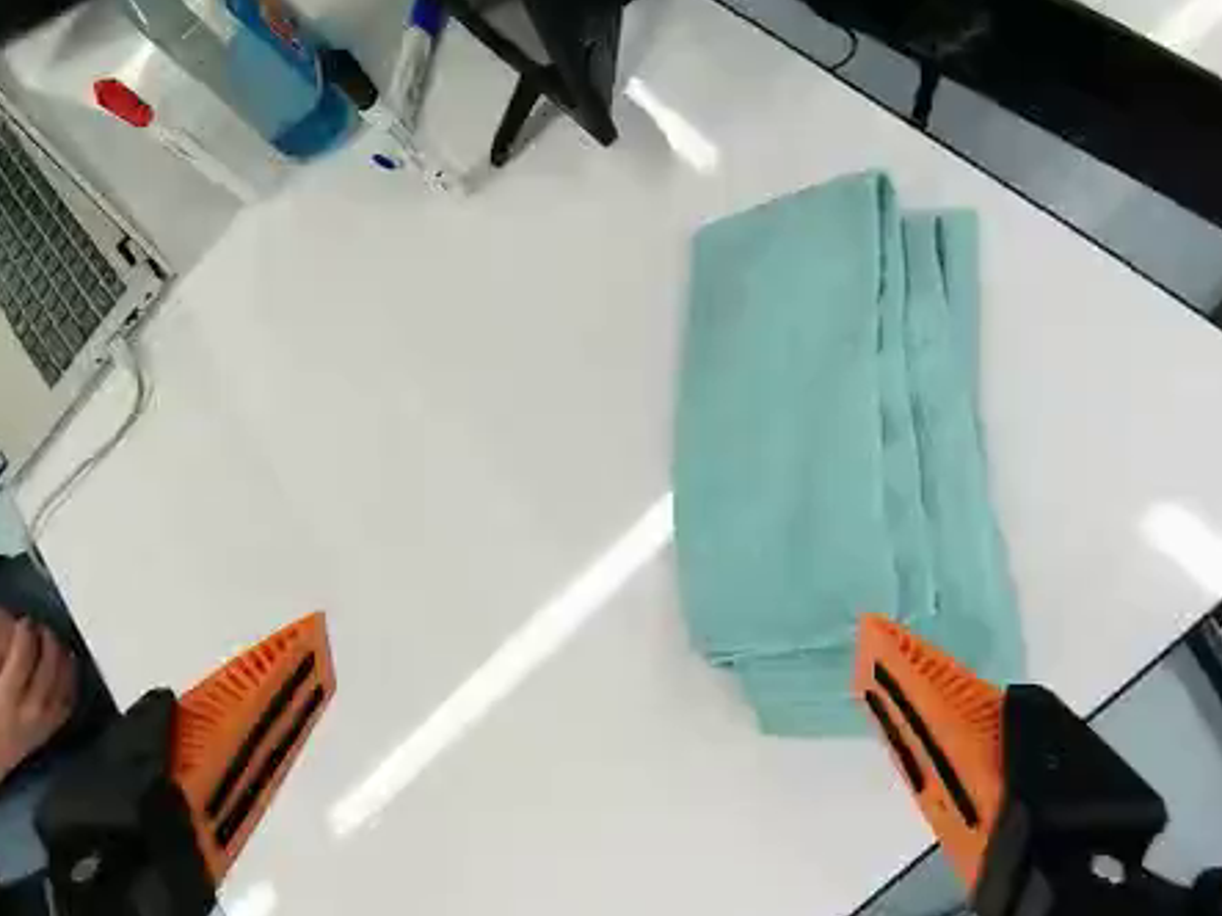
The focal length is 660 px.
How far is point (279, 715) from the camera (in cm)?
15.4
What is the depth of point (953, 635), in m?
0.273
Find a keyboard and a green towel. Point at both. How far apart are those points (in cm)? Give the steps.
Keyboard: at (45, 271), depth ≈ 53.2 cm
Green towel: at (828, 451), depth ≈ 29.9 cm
Difference across the image ≈ 57.1 cm
Depth difference = 53.2 - 29.9 = 23.3 cm
Total distance = √(difference across the image² + depth difference²) = √(57.1² + 23.3²) = 61.7 cm
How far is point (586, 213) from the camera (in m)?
0.394
